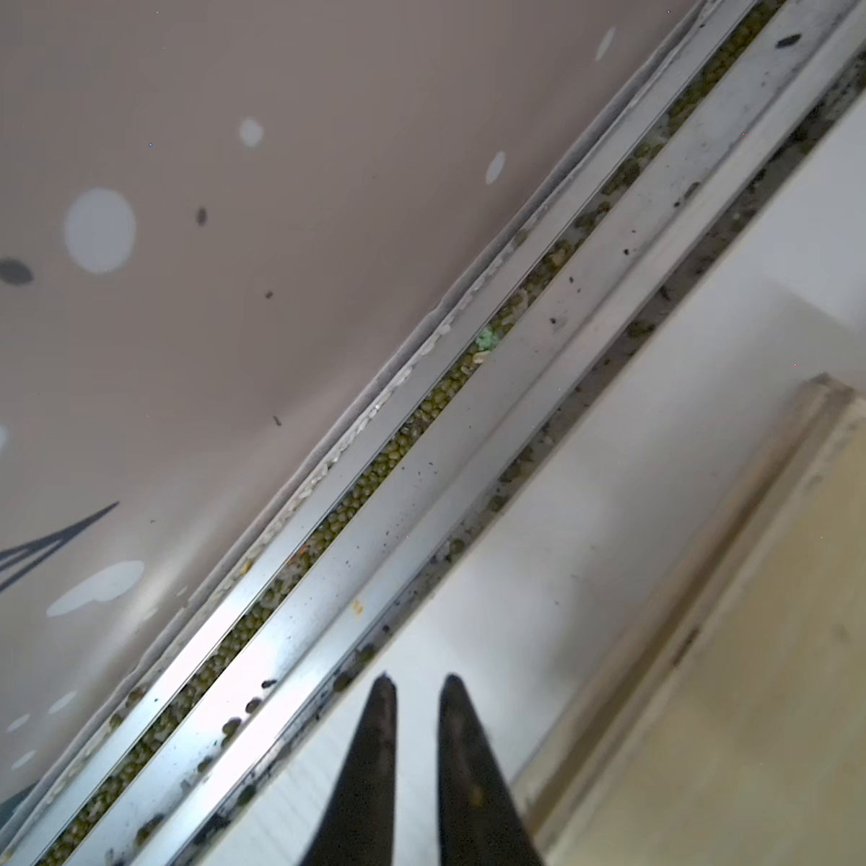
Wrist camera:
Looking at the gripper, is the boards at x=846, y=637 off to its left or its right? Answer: From what I can see, right.
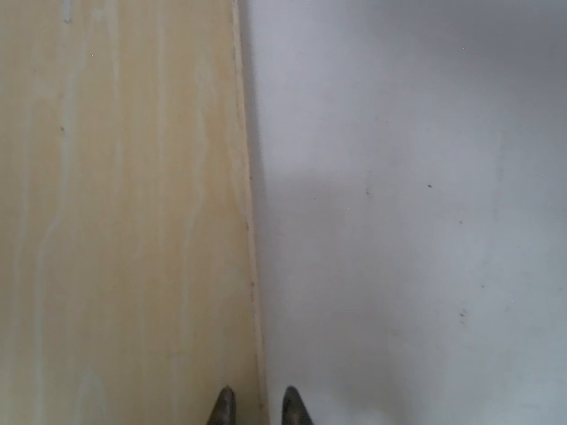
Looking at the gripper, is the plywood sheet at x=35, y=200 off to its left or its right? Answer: From what I can see, left.
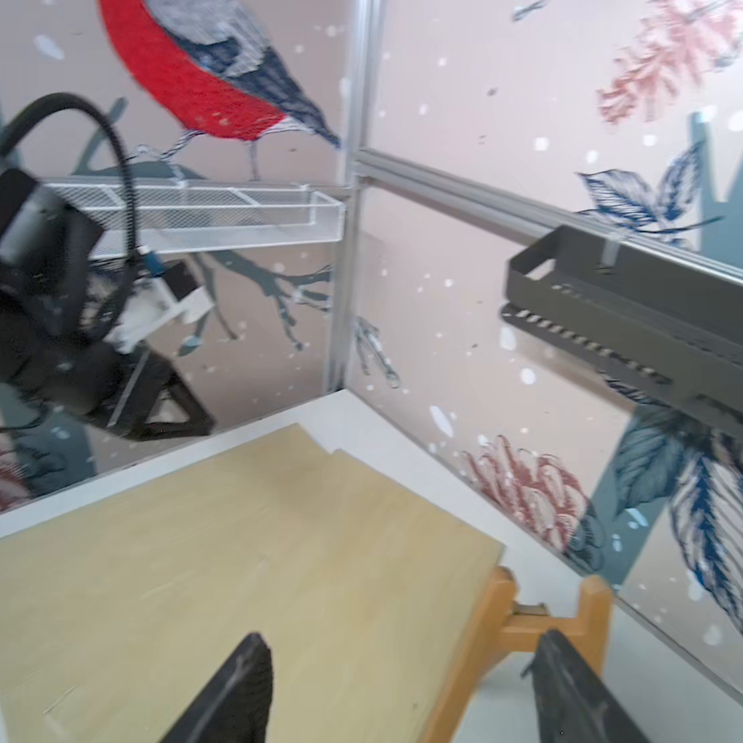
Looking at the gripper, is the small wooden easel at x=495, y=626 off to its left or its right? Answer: From what I can see, right.
